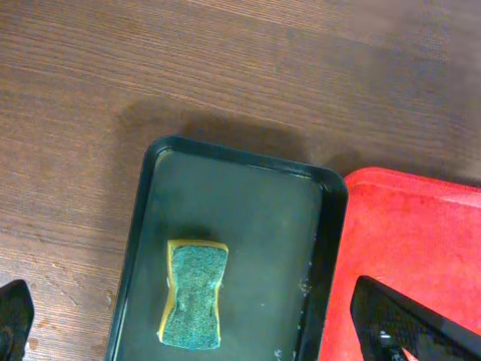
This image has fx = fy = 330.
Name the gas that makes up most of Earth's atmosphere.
Nitrogen
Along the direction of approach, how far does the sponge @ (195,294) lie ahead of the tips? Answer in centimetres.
14.9
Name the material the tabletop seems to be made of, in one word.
Wood
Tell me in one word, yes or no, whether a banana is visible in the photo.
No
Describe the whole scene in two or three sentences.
A dark tray with raised edges sits on a brown surface with a visible grain, and a small green and yellow sponge lies inside it. To the right of the tray is a bright red item. Dark gripper parts show at the lower left and lower right edges of the view.
